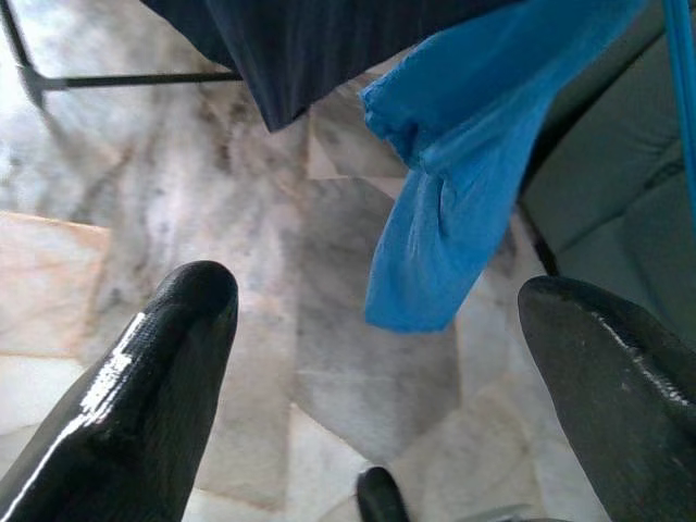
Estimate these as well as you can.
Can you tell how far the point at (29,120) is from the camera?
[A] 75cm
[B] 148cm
A
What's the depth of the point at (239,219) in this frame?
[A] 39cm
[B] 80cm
B
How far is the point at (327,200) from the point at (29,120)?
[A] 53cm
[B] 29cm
A
